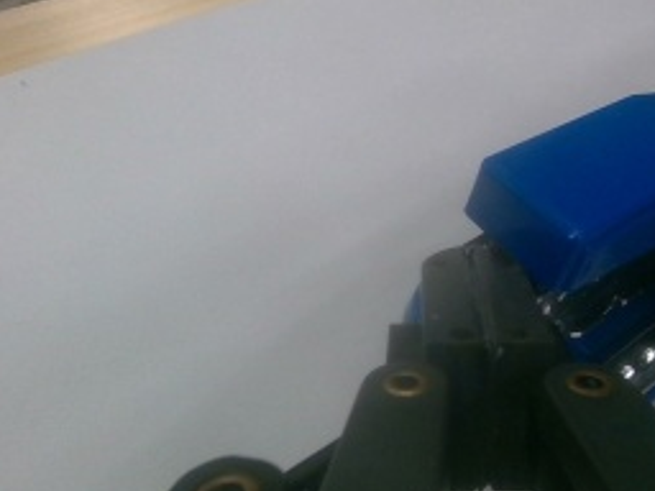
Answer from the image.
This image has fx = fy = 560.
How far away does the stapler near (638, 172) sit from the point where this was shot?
8.2 cm
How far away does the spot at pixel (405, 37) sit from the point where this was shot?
22.7 cm
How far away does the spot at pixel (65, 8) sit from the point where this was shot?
30.7 cm
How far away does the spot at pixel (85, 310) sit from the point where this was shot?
15.5 cm
